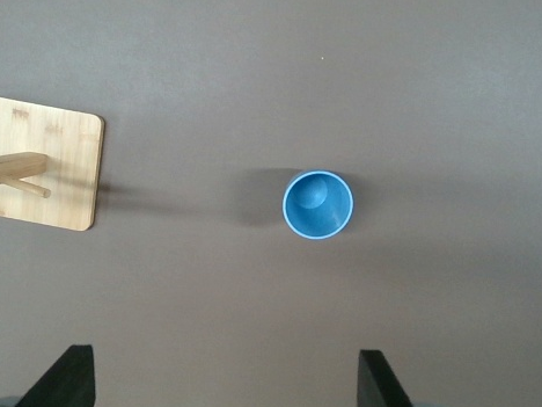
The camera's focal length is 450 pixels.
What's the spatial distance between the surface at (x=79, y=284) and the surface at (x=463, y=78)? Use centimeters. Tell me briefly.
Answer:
Around 59.9cm, point to point.
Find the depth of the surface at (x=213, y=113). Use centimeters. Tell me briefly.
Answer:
Estimated at 59.4cm.
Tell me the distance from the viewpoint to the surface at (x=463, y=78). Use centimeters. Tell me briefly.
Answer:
Maybe 59.4cm.
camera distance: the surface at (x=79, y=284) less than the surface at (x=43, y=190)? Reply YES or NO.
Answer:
NO
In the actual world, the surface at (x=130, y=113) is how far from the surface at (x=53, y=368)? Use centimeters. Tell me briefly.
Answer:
50.7cm or so.
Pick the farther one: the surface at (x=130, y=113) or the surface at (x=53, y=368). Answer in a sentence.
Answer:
The surface at (x=130, y=113) is more distant.
